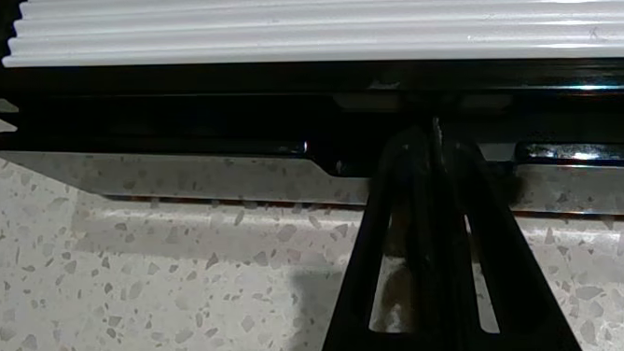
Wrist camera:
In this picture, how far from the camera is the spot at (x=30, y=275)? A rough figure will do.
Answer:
About 21 centimeters.
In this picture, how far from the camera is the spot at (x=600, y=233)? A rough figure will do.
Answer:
About 16 centimeters.
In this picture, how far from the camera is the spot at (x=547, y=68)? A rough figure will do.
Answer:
About 11 centimeters.
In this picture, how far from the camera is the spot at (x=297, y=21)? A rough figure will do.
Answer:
About 13 centimeters.
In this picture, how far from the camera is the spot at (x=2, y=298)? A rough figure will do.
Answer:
About 21 centimeters.
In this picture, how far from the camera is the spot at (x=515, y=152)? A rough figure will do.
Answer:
About 12 centimeters.
